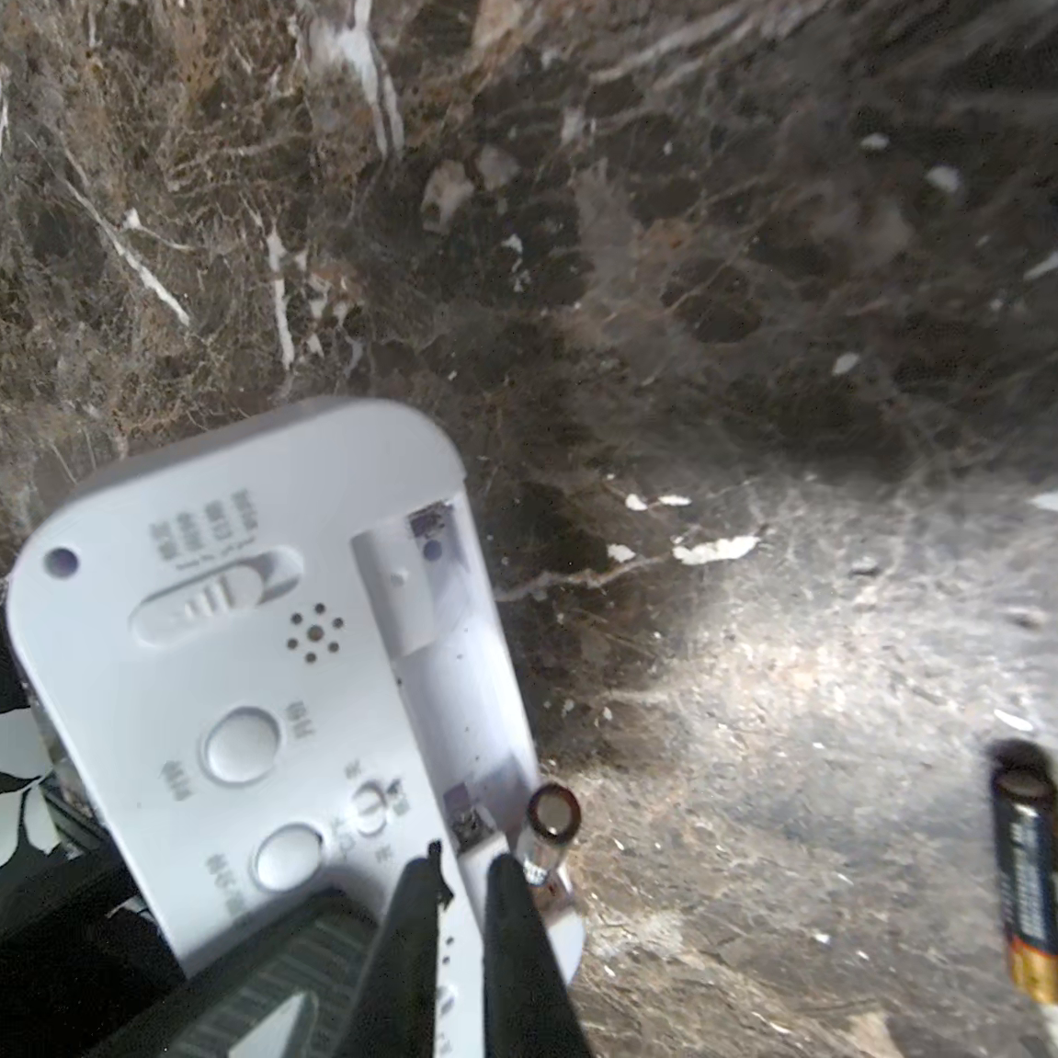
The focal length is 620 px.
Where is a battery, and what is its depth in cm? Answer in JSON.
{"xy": [1025, 791], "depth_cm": 11.4}
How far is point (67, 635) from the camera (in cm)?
9.2
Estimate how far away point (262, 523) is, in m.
0.100
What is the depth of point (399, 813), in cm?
11.8
